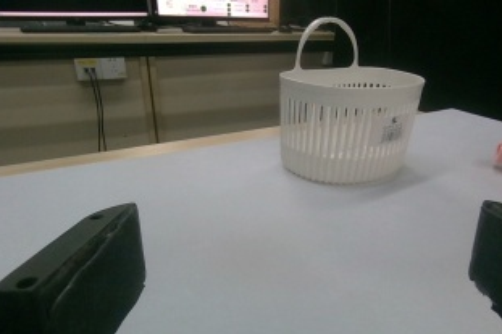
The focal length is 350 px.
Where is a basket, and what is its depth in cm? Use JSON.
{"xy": [351, 105], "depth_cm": 31.9}
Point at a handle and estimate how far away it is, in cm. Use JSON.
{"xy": [315, 25], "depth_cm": 37.6}
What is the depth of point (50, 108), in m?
1.256
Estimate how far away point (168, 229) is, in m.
0.283
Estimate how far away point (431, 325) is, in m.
0.205
